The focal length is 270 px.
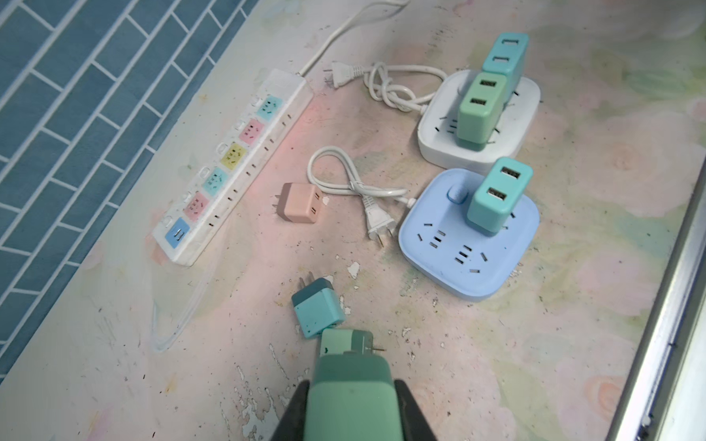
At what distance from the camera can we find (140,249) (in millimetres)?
424

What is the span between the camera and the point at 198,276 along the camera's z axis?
359mm

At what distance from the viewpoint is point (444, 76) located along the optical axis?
0.33 m

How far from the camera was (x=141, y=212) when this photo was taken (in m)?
0.46

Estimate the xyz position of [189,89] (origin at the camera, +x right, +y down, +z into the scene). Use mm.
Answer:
(-331, -249, 550)

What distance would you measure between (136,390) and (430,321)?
376mm

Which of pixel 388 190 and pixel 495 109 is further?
pixel 388 190

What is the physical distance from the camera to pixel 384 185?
30.8 cm

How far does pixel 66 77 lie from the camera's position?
0.41 metres

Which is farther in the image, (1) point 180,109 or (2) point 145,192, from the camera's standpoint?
(1) point 180,109

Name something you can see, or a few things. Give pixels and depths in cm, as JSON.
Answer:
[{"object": "pinkish-tan plug", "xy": [300, 203], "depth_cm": 30.9}, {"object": "teal plug", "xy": [317, 314], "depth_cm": 25.3}, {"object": "long white power strip", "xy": [284, 91], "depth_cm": 38.3}, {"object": "green plug", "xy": [349, 406], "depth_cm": 6.7}, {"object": "blue square socket block", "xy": [440, 262], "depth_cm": 22.8}, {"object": "white square block", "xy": [436, 152], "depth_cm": 27.5}]

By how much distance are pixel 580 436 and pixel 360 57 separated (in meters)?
0.45

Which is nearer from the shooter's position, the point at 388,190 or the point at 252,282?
the point at 388,190

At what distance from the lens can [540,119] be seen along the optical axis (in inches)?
10.90

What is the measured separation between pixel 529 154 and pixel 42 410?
0.72 meters

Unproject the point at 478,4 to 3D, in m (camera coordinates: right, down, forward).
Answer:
(0.164, -0.264, 0.362)

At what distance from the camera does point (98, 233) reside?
501mm

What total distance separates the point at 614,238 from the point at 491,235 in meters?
0.10
